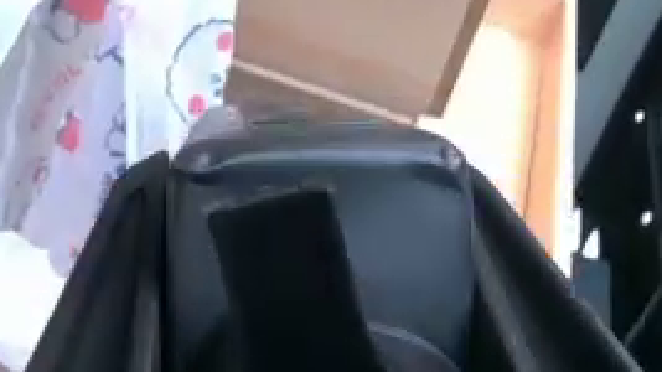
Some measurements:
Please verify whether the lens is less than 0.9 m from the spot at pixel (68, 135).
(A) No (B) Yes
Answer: (B) Yes
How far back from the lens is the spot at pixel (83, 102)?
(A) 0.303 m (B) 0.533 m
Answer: (B) 0.533 m
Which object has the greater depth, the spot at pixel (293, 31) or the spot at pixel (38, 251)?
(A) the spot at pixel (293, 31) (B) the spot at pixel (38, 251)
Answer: (A) the spot at pixel (293, 31)
